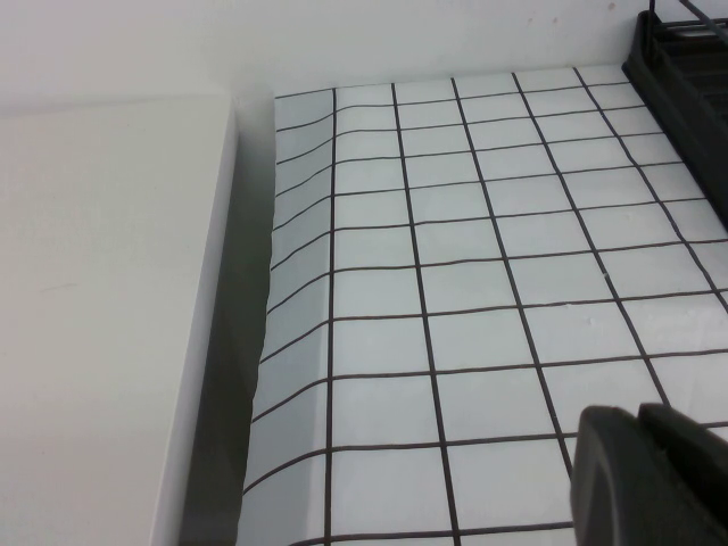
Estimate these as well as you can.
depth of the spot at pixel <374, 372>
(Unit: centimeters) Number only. 34.8
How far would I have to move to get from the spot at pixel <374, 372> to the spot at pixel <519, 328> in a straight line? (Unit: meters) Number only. 0.080
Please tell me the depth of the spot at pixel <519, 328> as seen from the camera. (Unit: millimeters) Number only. 363
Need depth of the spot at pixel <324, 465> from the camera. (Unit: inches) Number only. 12.2
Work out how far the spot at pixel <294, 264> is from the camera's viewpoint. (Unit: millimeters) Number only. 428
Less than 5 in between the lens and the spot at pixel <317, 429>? no
